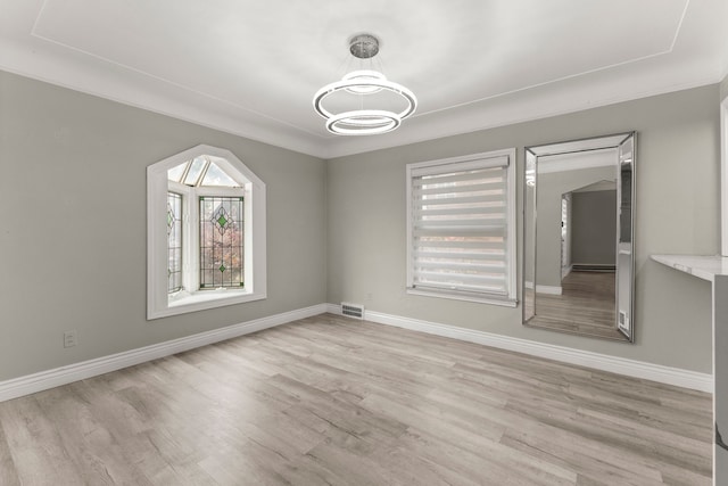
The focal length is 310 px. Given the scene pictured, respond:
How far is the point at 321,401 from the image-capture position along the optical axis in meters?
2.41

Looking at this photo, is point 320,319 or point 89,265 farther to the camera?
point 320,319

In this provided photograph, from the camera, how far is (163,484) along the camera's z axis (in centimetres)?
159

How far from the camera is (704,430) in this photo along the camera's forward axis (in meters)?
2.05

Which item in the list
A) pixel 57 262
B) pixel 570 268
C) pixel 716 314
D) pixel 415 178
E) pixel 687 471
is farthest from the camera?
pixel 415 178

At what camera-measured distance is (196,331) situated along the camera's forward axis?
11.8 feet

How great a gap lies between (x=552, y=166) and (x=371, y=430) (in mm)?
3080

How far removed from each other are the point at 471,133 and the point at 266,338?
3.54 m

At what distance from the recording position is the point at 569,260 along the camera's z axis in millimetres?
3250

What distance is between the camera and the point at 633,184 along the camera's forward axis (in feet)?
9.38

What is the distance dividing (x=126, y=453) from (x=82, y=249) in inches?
73.8

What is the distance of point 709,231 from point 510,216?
154 centimetres

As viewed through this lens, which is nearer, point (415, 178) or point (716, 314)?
point (716, 314)

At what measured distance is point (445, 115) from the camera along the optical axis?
3828 mm

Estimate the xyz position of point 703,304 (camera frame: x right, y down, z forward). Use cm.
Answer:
(283, 51, 262)

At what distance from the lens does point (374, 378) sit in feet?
9.21

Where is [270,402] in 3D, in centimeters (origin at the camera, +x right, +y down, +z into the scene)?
(-71, 121, 240)

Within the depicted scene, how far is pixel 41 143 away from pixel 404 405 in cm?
358

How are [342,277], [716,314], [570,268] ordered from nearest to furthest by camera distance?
[716,314]
[570,268]
[342,277]

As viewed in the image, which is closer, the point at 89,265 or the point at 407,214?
the point at 89,265

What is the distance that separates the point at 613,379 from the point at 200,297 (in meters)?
4.42

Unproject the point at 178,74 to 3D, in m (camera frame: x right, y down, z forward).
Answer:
(-1.70, -1.54, 2.88)

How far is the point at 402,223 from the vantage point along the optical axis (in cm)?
437
